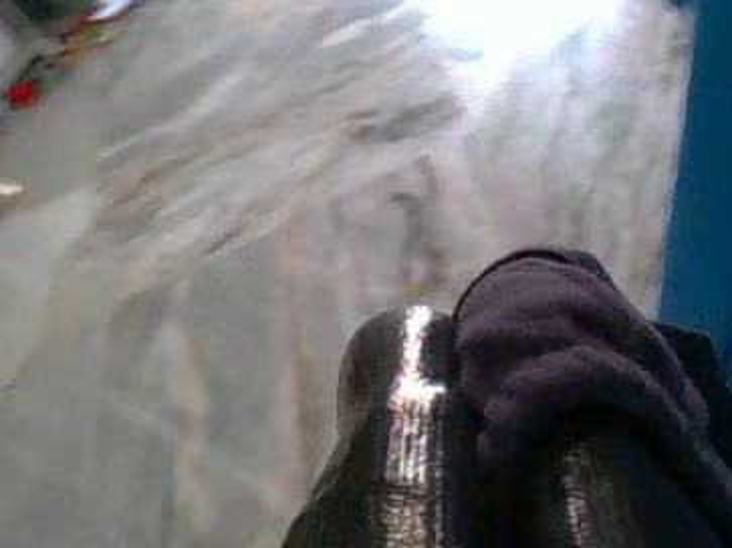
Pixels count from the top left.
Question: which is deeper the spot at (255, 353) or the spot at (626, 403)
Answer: The spot at (255, 353)

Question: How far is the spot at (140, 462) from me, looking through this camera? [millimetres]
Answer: Approximately 1037 mm

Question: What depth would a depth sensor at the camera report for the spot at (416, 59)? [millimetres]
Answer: Approximately 1285 mm

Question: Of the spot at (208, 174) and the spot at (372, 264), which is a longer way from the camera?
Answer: The spot at (208, 174)

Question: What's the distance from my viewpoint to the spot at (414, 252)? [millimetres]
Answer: Approximately 1041 mm

